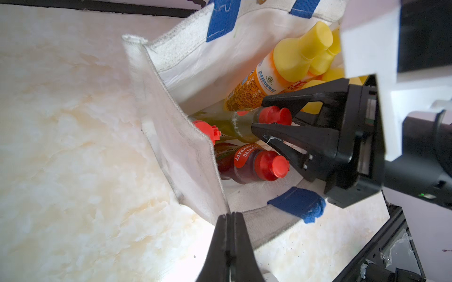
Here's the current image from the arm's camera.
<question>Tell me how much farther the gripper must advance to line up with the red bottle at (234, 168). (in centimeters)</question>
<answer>9.3</answer>
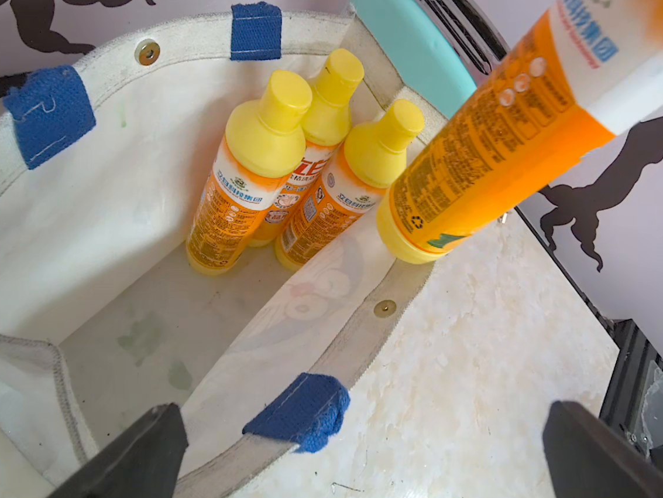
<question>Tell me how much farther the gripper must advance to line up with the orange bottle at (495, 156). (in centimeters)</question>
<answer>9.5</answer>
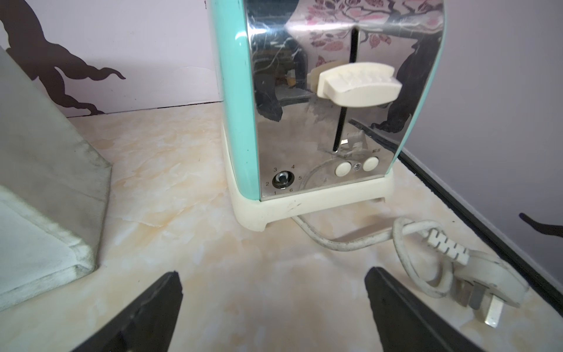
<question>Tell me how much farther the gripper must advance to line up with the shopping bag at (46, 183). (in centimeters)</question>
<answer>7.9</answer>
